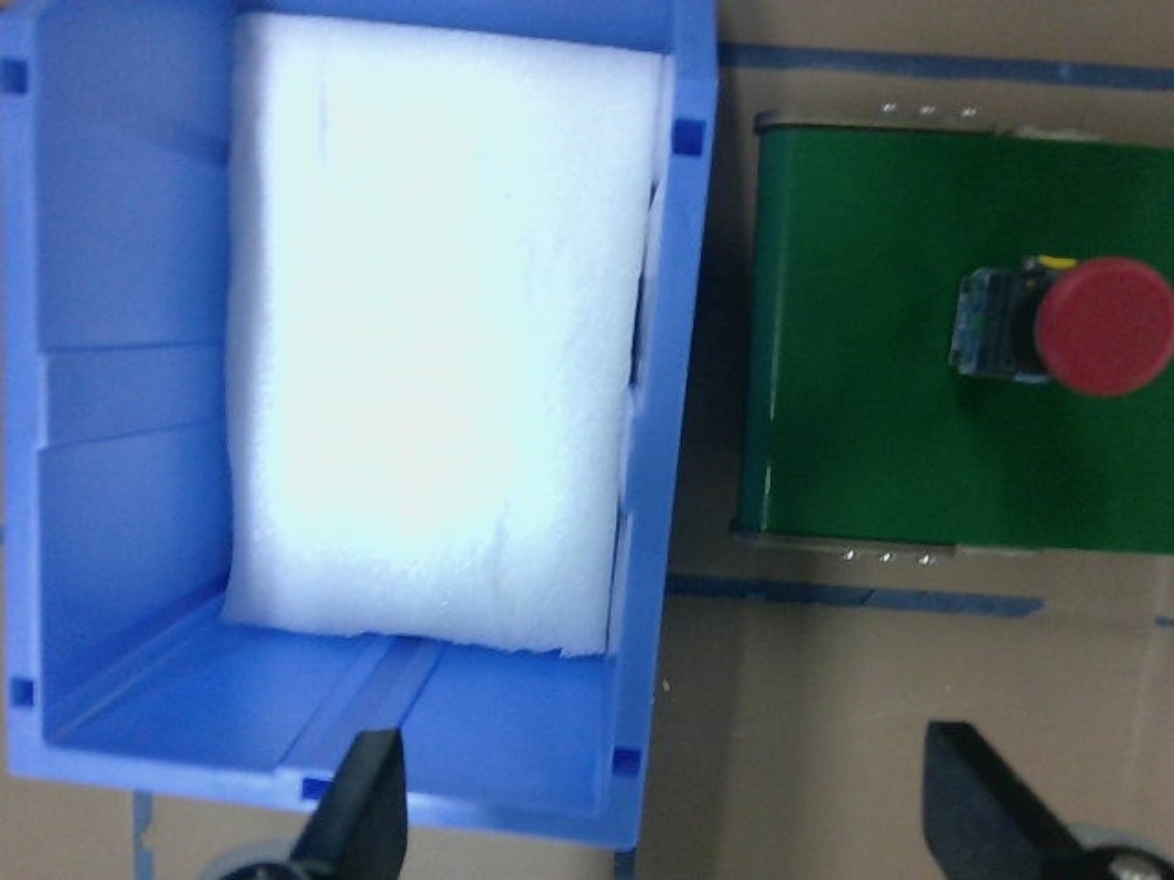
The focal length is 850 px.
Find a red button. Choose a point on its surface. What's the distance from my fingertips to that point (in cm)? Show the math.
Where the fingertips would meet: pixel (657, 748), depth: about 16.0 cm
Red button: pixel (1107, 312), depth: about 22.4 cm
Forward = object depth - fingertip depth = 22.4 - 16.0 = 6.4 cm
Right of the fingertips: about 12.3 cm
Down from the fingertips: about -9.2 cm
Distance = sqrt(forward^2 + right^2 + down^2) = sqrt(6.4^2 + 12.3^2 + (-9.2)^2) = 16.6 cm
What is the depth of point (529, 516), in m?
0.36
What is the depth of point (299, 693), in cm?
32.1
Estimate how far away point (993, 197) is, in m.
0.29
